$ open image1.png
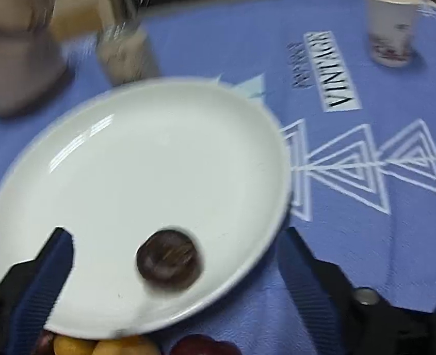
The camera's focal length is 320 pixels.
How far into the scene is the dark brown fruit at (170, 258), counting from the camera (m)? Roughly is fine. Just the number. 0.18
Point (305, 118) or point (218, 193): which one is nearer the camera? point (218, 193)
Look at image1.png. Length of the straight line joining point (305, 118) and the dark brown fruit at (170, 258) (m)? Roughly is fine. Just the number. 0.17
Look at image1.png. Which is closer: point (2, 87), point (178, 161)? point (178, 161)
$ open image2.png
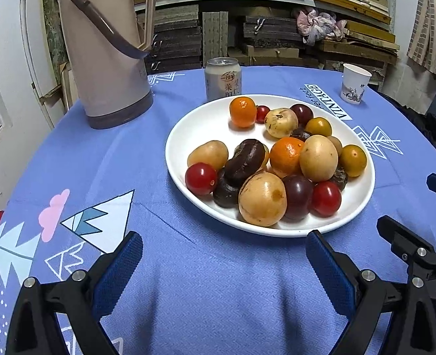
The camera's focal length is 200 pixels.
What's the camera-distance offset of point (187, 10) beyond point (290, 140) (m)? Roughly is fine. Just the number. 0.72
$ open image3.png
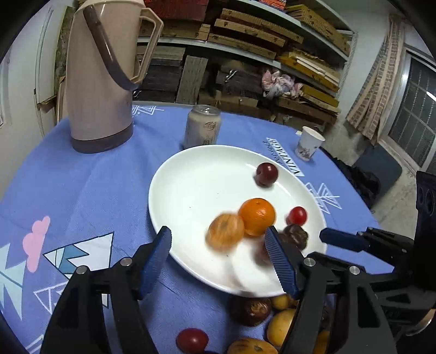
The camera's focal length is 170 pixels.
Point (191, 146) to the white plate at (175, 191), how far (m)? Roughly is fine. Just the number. 0.12
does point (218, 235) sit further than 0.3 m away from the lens No.
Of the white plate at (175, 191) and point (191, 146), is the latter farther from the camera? Yes.
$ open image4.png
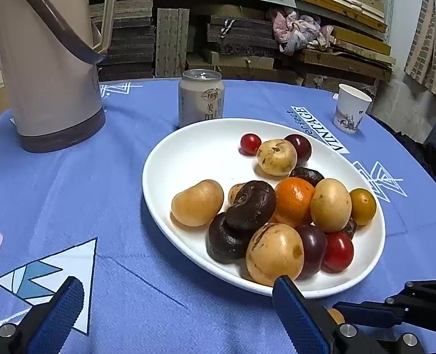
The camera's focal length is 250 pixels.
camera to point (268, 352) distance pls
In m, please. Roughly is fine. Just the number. 0.14
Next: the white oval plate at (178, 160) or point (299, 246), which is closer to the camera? point (299, 246)
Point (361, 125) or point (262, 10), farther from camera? point (262, 10)
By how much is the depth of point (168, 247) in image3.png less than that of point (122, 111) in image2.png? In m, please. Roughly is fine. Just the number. 0.24
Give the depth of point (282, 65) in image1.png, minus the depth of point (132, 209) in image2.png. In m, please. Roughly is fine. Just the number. 0.12
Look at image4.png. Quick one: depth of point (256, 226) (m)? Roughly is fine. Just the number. 0.17
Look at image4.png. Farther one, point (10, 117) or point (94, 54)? point (10, 117)
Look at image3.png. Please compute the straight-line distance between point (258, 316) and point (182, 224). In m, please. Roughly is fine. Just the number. 0.14
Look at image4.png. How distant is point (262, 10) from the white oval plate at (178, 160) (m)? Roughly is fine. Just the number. 1.35
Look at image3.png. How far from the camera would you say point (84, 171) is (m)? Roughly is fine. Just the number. 0.22
